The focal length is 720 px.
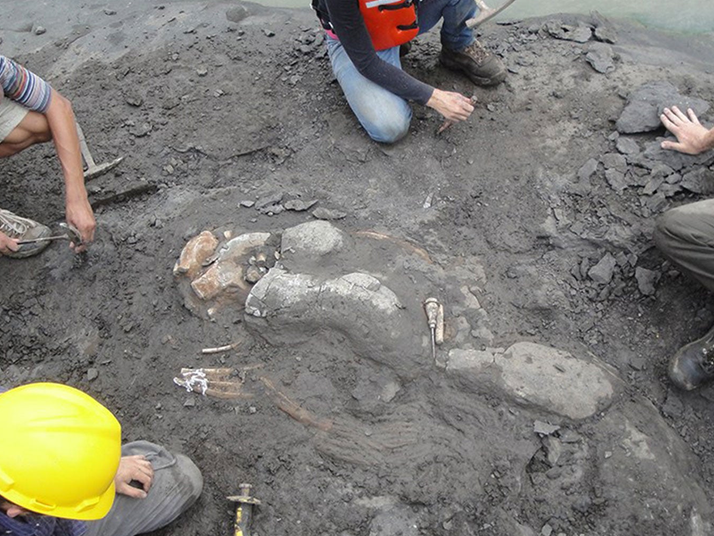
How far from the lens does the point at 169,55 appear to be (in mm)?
4365

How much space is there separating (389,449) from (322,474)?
27 centimetres

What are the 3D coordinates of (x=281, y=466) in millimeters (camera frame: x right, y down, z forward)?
(-283, 757, 2790)

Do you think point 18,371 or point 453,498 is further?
point 18,371

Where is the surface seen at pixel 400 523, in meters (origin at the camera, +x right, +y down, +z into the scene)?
(0.16, 0.95, 2.66)

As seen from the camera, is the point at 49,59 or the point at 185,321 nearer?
the point at 185,321

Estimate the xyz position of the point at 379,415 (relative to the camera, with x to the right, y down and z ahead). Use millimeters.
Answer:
(89, 580, 2838)

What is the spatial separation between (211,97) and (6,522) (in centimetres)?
256

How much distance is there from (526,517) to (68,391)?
5.45 feet

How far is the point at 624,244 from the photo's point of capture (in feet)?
10.2

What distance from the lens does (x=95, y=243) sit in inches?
138

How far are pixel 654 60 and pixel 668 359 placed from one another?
198 cm

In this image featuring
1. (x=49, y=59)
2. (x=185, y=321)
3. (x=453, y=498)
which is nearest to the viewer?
(x=453, y=498)

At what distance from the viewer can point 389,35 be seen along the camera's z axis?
11.7 feet

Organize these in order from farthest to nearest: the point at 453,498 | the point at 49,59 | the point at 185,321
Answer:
the point at 49,59 → the point at 185,321 → the point at 453,498

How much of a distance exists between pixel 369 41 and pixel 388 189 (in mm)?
691

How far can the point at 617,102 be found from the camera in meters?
3.65

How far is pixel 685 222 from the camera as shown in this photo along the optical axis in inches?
111

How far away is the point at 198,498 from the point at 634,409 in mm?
1730

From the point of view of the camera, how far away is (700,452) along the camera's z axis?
2728mm

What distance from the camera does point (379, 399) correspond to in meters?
2.84

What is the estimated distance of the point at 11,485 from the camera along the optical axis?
213cm

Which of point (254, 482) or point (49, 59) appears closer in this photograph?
point (254, 482)
